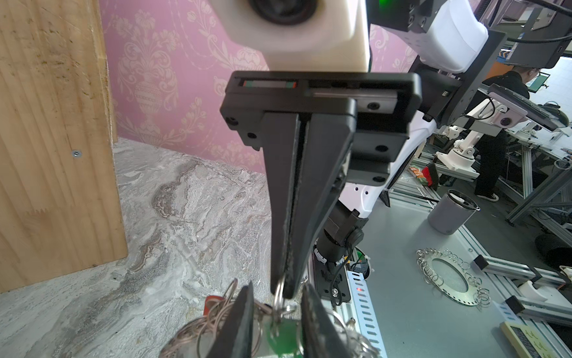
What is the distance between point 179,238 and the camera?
1.466ft

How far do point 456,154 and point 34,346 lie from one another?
4.902ft

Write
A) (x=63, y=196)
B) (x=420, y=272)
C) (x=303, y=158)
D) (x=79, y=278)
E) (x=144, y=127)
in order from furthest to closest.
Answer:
(x=144, y=127)
(x=420, y=272)
(x=79, y=278)
(x=63, y=196)
(x=303, y=158)

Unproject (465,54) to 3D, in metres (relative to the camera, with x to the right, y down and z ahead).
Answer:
(0.228, -0.149, 0.282)

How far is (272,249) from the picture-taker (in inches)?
3.95

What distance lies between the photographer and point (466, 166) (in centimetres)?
113.9

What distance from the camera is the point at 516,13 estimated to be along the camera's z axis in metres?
0.469

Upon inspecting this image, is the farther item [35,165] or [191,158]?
[191,158]

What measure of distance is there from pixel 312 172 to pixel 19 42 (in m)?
0.287

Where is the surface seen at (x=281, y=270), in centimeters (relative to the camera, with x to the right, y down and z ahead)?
(-0.2, 3.7, 9.8)

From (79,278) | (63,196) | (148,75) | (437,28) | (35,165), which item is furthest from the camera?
(148,75)

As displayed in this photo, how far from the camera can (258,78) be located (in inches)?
4.76

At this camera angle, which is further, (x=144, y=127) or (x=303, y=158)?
(x=144, y=127)

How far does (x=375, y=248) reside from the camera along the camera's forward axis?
583mm

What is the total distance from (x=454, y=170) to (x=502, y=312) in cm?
74.9

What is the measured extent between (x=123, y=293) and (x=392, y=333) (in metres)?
0.472

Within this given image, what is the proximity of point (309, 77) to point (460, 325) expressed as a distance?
603 millimetres

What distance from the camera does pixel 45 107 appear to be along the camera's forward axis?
0.708ft

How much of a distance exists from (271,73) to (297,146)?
4.6 centimetres

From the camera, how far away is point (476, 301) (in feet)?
1.771

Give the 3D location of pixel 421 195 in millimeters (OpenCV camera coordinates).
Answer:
(527, 59, 879)

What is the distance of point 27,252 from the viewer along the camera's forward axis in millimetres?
288

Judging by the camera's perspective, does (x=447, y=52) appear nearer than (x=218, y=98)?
Yes
